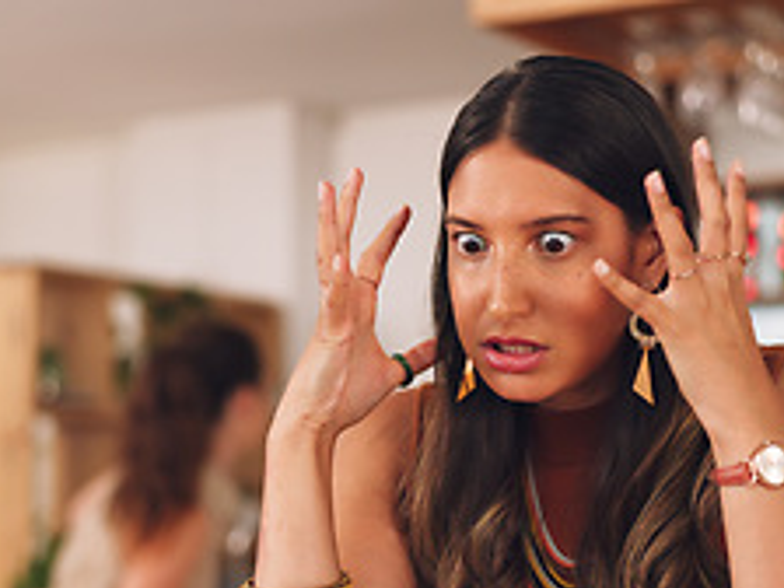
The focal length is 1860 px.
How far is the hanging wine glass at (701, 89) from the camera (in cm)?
393.4
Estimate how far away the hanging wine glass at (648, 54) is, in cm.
398.2
